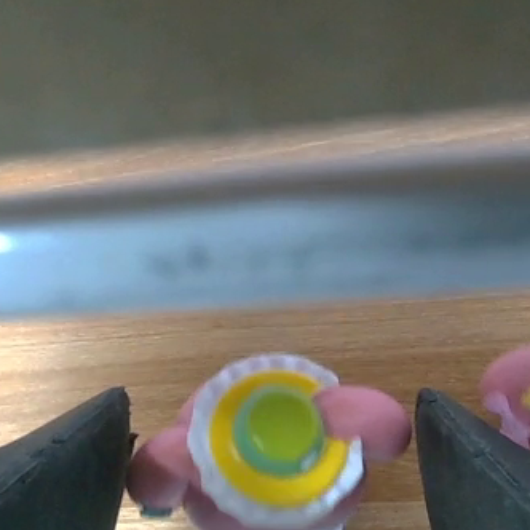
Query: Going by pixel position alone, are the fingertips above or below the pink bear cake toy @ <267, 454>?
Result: above
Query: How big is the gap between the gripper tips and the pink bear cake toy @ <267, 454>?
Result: 36 millimetres
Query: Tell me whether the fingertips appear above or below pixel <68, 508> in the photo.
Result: above
